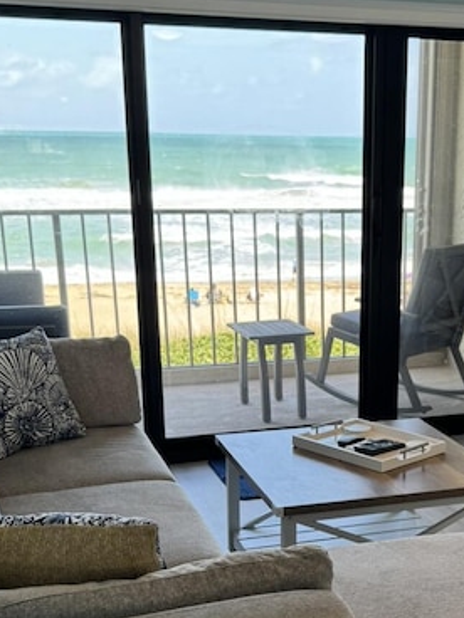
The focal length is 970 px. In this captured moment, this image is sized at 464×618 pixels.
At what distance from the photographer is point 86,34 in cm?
432

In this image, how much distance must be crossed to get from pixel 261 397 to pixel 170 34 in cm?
170

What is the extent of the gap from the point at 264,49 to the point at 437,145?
93 centimetres

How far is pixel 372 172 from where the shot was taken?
15.3 feet

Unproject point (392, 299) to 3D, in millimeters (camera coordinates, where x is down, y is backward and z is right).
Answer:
(-45, -4769, 792)

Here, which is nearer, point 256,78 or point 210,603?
point 210,603

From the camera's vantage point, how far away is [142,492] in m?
2.92

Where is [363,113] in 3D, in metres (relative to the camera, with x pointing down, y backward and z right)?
(-0.90, -4.64, 0.62)

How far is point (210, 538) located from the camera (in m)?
2.57

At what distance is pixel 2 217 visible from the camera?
443 centimetres

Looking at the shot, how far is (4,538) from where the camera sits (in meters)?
1.72

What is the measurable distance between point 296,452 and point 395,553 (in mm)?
804

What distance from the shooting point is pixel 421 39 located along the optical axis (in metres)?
4.65

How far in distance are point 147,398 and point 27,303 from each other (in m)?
0.67

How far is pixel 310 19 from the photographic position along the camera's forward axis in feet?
14.5

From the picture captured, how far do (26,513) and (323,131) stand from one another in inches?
99.8

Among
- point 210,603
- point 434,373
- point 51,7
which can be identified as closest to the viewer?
point 210,603

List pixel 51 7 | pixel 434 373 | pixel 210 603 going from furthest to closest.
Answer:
pixel 434 373 → pixel 51 7 → pixel 210 603

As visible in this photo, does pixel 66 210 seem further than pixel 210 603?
Yes

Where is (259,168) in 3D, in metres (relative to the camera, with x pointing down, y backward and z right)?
(-0.64, -4.67, 0.14)

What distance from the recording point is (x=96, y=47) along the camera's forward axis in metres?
4.33

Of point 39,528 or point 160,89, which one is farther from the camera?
point 160,89

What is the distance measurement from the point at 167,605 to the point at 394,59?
11.6 feet
